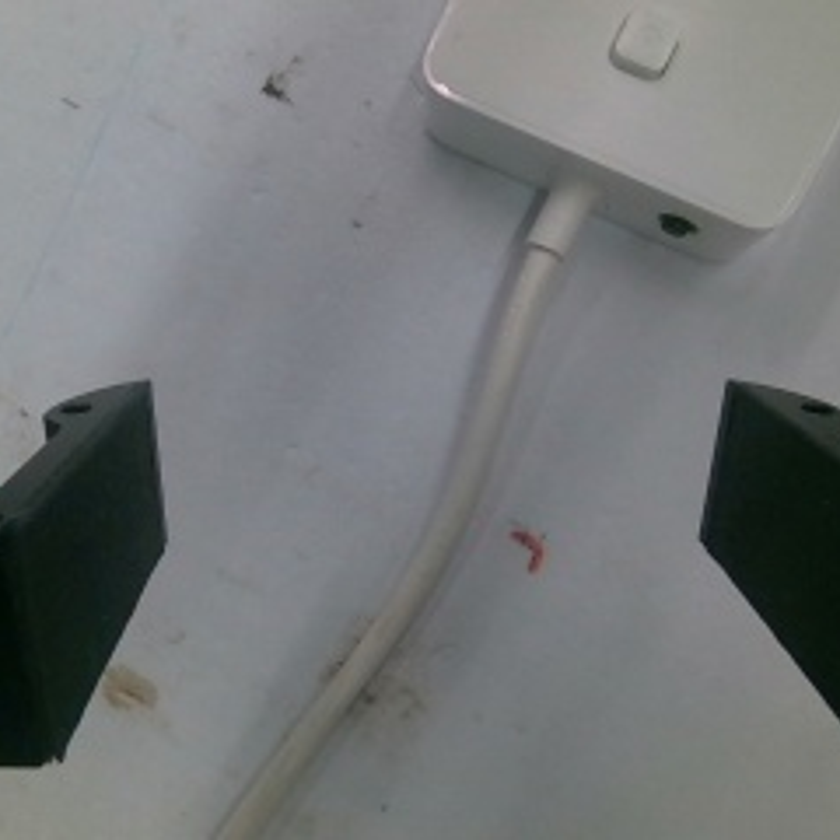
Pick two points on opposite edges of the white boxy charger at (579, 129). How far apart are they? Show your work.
Real size ≈ 8.6 cm
Edge pixels: (432, 129), (838, 129)
Size in the image = 838 − 432 = 406 px
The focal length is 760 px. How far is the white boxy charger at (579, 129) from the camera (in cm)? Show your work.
Depth = focal length × real size / size in the image = 760 × 8.6 / 406 = 16.1 cm
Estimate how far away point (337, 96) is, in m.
0.20
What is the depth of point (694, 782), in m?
0.18
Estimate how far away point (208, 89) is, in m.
0.20
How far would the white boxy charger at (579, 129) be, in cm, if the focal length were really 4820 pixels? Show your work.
Depth = focal length × real size / size in the image = 4820 × 8.6 / 406 = 102.1 cm
